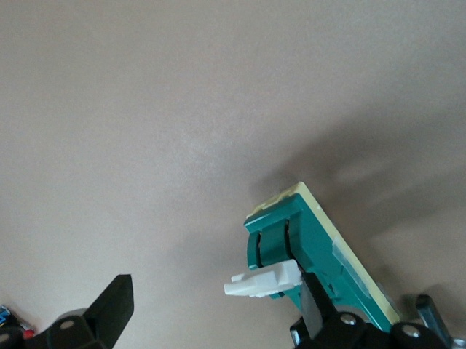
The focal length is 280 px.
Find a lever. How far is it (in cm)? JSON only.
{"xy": [266, 279], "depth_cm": 15.0}
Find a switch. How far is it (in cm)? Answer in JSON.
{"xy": [321, 241], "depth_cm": 16.6}
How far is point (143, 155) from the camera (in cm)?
22.8
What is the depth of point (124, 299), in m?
0.14
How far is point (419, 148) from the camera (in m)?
0.15
